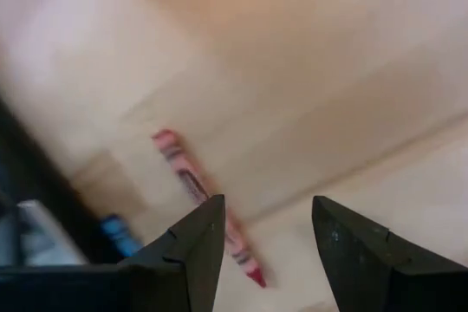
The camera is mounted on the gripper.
Distance from the claw tips to the red crayon near (191, 185) is estimated at 5 cm.
